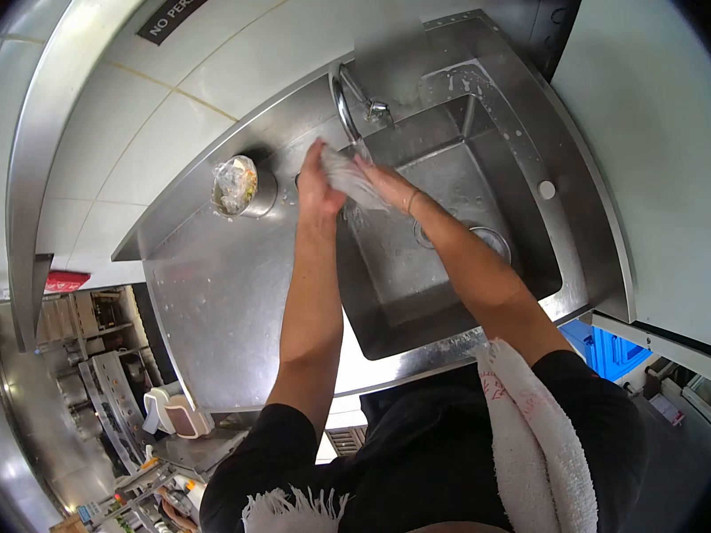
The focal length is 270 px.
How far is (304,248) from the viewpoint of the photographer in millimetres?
425

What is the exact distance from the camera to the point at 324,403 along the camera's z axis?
0.36m

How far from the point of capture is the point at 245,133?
0.56 m

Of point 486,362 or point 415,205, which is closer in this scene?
point 486,362

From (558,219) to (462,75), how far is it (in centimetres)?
41.4

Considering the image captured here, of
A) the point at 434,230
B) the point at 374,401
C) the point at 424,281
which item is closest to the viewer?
the point at 434,230

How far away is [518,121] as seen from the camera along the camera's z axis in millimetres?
484

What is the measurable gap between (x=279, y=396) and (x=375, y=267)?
615mm

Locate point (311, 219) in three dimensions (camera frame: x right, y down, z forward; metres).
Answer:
(-0.072, -0.076, 0.435)

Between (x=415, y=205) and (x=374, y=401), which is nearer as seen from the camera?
(x=415, y=205)

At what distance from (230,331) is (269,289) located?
209 mm

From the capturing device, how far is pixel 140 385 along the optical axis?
1.90 m

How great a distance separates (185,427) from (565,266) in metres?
1.92

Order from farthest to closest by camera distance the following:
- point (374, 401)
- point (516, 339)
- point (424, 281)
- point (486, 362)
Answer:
point (424, 281), point (374, 401), point (516, 339), point (486, 362)

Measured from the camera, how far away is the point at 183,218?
2.589ft

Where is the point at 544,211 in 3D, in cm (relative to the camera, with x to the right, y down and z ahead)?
(42.2, -12.3, 49.4)

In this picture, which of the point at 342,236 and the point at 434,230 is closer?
the point at 434,230

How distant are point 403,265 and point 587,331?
0.74m

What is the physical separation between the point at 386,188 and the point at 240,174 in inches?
14.62

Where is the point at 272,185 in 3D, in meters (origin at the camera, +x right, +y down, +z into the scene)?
(-0.215, -0.212, 0.670)

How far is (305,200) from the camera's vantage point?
0.43 meters

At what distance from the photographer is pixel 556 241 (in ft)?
1.61

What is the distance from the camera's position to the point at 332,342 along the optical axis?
408mm
